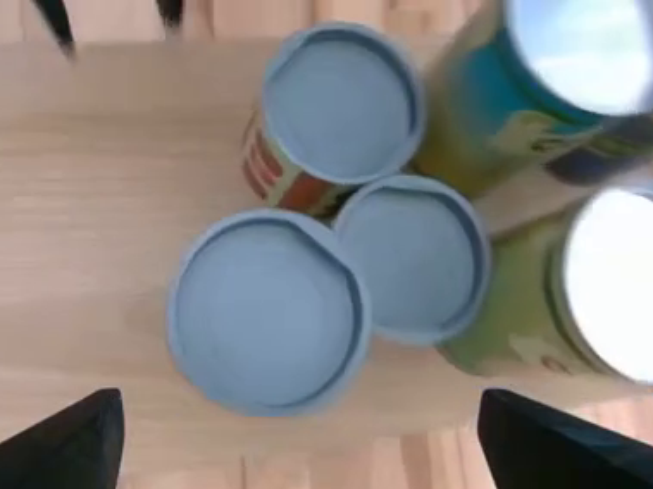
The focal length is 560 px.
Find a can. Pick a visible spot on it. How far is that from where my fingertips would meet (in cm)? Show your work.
Where the fingertips would meet: at (314, 409), depth ≈ 10.9 cm
Can: at (336, 126), depth ≈ 21.1 cm
Forward = object depth − fingertip depth = 21.1 − 10.9 = 10.2 cm
Right of the fingertips ≈ 1.9 cm
Down from the fingertips ≈ -8.9 cm
Total distance = √(forward² + right² + down²) = √(10.2² + 1.9² + (-8.9)²) = 13.7 cm
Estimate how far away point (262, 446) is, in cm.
25.1
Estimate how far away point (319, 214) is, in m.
0.247
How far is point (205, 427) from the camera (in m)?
0.248
